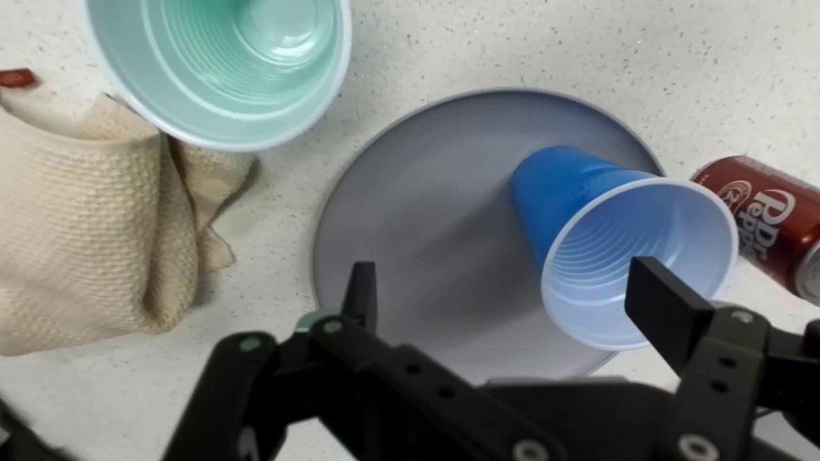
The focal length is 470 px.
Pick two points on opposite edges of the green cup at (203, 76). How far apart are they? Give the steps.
Actual size ≈ 8.3 cm
Opposite edges: (111, 76), (343, 76)
Size in the image = 343 - 111 = 232 px
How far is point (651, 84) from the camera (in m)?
0.302
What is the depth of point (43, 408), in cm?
39.4
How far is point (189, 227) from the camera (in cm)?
30.0
